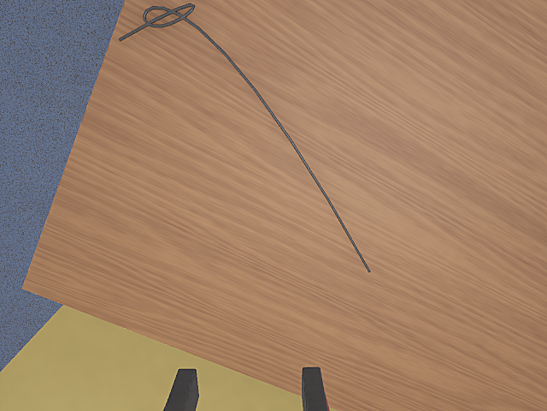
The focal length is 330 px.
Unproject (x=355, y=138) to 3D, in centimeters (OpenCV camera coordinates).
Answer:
(9.1, -7.5, 36.4)

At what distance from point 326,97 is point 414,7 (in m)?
0.119

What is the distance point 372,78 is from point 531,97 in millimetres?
180

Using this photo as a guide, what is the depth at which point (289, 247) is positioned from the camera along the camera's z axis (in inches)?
15.88

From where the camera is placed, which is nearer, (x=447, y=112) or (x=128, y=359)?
(x=447, y=112)

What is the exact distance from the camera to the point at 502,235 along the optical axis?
41.1cm

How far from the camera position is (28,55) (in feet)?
3.009

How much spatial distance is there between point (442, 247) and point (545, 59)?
23.0 centimetres

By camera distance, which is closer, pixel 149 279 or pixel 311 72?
pixel 311 72

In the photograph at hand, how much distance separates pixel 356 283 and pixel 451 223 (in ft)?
0.455

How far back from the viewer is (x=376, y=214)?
394mm

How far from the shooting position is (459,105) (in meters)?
0.358

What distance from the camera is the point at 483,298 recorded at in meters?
0.440

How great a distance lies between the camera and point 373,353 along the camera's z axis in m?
0.461

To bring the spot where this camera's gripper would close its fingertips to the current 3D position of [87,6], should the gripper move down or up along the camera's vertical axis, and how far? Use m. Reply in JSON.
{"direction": "up", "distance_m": 0.607}

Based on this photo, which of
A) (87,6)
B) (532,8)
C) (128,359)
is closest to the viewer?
(532,8)

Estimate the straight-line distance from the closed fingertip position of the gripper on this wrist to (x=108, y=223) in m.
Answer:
0.323

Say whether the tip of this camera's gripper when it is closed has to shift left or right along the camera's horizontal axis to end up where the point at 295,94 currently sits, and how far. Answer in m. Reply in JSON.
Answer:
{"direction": "right", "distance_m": 0.032}

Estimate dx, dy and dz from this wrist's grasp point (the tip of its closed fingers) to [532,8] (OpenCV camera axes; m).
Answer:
(0.272, -0.265, 0.208)

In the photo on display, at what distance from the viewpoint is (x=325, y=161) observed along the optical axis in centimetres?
37.1

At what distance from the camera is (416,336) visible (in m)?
0.455

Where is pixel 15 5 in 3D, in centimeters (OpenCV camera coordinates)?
(-69.5, -53.8, 87.8)

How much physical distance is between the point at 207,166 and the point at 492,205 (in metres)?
0.346

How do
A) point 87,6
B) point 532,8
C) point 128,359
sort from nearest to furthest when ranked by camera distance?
point 532,8 → point 128,359 → point 87,6

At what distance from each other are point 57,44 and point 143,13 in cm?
80.7

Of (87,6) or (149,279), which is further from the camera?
(87,6)

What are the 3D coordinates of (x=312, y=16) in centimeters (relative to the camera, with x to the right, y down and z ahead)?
(3.9, -18.7, 32.4)
